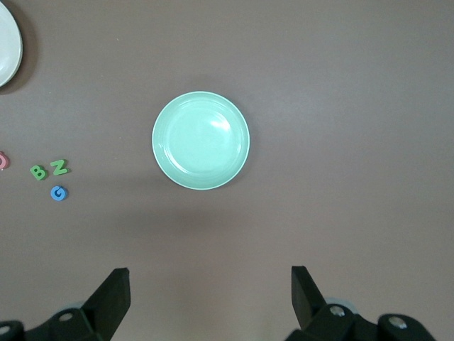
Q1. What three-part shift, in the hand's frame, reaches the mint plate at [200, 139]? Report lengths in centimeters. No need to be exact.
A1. 4cm left, 8cm up and 42cm forward

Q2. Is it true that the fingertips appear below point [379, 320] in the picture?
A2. no

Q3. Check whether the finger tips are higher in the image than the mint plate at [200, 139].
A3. no

